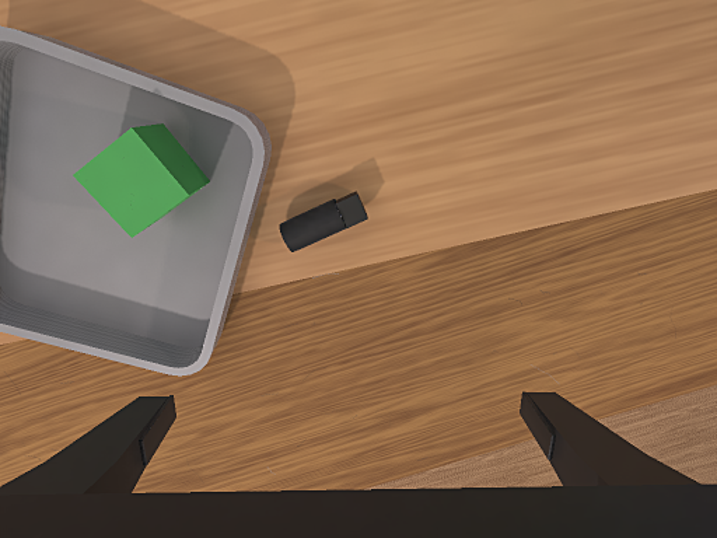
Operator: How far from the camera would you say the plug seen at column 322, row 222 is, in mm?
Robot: 230
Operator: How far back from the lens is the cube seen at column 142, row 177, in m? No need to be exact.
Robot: 0.20
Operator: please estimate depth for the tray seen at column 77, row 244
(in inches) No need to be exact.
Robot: 10
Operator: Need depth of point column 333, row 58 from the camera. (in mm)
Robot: 218
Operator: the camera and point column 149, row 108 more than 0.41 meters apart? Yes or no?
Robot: no
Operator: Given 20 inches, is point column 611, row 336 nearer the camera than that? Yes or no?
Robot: yes
